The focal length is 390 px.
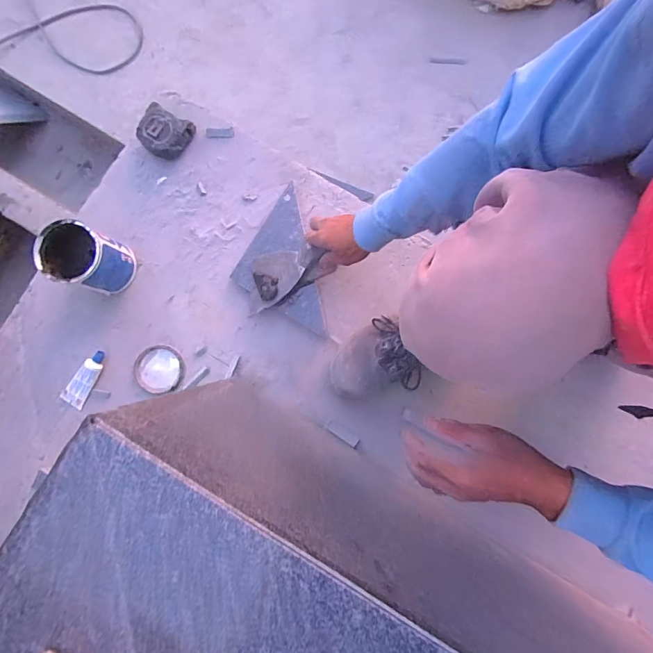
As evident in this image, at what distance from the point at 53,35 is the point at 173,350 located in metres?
1.516

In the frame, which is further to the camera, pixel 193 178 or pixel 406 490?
pixel 193 178

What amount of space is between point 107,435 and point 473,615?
33.7 centimetres

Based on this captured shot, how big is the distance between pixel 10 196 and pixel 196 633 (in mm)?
1607

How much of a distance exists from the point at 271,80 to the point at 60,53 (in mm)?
791

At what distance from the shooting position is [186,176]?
741mm

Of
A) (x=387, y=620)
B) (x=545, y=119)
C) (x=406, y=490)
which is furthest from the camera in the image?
(x=406, y=490)

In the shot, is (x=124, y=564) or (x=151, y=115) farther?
(x=151, y=115)

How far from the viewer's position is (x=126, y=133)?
1.381 m

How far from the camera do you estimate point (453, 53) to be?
137.7cm

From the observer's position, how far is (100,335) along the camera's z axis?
734mm

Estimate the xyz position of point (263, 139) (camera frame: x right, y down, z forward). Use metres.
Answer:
(-0.216, -0.640, 1.332)

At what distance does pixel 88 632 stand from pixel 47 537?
6.9cm

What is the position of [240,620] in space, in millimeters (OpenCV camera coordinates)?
(-58, 196, 260)

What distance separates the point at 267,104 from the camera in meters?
1.347

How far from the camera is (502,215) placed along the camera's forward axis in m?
0.241

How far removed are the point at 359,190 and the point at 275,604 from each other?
1.251 m

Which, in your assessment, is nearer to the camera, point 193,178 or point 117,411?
point 117,411

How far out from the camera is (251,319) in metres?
0.717

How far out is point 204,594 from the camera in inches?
10.26

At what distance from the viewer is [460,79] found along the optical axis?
4.503 feet

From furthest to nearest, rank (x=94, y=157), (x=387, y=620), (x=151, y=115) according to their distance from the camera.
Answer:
(x=94, y=157), (x=151, y=115), (x=387, y=620)

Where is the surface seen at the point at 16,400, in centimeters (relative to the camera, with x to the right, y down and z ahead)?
(-58.8, 14.0, 73.7)
